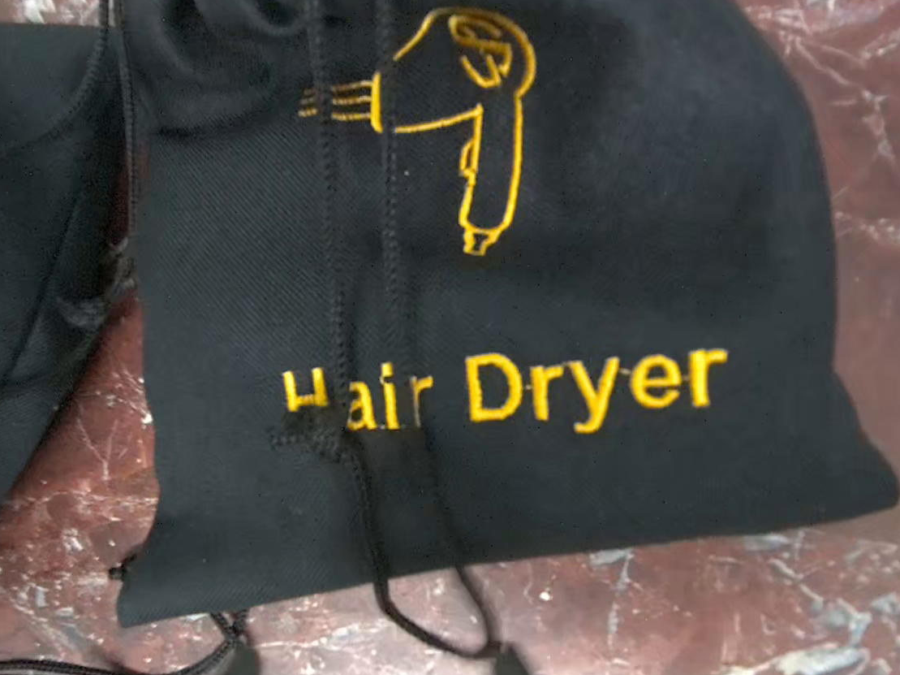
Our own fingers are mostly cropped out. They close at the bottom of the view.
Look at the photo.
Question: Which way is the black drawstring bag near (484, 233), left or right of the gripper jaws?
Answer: right

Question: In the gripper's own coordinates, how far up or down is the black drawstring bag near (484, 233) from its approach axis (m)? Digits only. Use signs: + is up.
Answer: 0.055

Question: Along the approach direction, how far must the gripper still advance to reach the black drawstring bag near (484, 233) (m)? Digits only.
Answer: 0.067

